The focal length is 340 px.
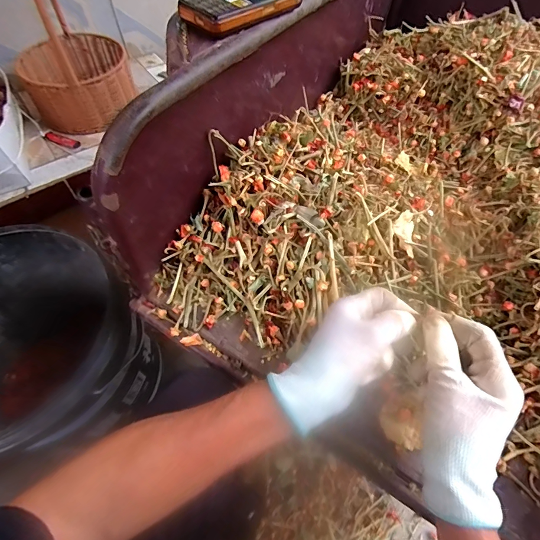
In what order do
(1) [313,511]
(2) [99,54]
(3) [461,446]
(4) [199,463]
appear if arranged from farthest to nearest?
1. (2) [99,54]
2. (1) [313,511]
3. (4) [199,463]
4. (3) [461,446]

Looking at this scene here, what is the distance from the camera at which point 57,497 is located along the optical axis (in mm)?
274

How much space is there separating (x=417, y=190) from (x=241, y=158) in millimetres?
257

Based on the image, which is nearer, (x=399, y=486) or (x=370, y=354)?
(x=370, y=354)

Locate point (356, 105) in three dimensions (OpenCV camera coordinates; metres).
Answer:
(0.157, -0.298, 0.587)

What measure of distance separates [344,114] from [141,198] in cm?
42.0

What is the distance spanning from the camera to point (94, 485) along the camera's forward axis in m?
0.274

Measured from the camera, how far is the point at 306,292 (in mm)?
397

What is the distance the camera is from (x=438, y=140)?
1.842ft

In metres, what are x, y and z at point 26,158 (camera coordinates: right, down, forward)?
(-0.511, -0.238, 0.722)

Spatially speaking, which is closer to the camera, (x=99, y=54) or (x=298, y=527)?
(x=298, y=527)

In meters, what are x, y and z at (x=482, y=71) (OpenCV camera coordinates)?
(0.335, -0.312, 0.498)

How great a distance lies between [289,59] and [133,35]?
749 millimetres

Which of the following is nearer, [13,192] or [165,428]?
[165,428]

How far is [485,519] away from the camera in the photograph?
242 millimetres

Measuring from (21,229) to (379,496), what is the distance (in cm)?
77.8

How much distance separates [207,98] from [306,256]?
0.664 feet

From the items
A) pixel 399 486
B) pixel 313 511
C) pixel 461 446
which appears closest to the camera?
pixel 461 446

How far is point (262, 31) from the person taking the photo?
13.11 inches

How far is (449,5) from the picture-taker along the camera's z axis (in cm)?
63.0

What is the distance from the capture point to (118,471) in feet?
0.911

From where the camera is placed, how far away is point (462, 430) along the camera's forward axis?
25.3 centimetres

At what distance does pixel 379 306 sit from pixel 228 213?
0.204 meters
